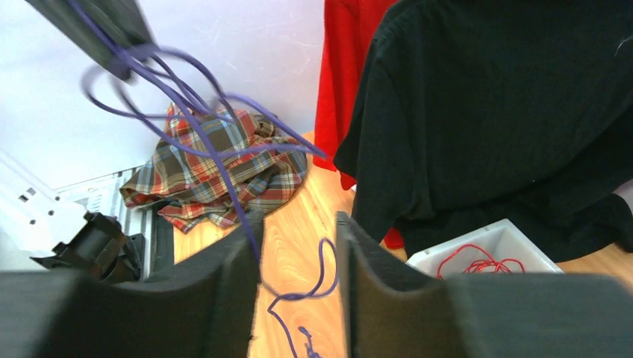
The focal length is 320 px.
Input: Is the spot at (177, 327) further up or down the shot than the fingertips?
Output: Down.
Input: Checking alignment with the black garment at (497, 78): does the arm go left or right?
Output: Right.
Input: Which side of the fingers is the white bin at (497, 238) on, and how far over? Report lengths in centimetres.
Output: 25.0 centimetres to the right.
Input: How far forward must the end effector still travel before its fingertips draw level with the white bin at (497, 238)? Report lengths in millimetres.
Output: About 132 millimetres.
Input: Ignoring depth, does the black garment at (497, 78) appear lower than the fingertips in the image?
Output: No.
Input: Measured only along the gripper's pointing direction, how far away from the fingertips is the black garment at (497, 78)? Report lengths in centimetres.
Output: About 17.3 centimetres.
